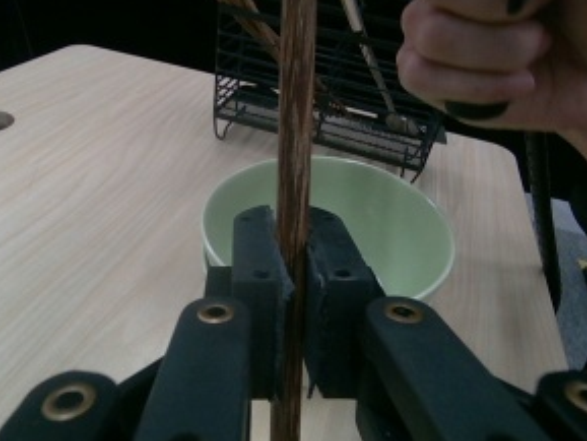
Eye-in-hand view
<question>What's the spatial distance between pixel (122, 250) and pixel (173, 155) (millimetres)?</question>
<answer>around 138 mm</answer>
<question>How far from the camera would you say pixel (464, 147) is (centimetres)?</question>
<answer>around 53.2 cm</answer>
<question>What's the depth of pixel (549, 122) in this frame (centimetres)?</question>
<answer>around 20.1 cm</answer>
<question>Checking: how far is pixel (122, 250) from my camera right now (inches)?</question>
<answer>around 11.8 in</answer>
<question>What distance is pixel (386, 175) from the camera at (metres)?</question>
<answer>around 0.259 m</answer>
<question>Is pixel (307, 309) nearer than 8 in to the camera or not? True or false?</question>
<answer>true</answer>
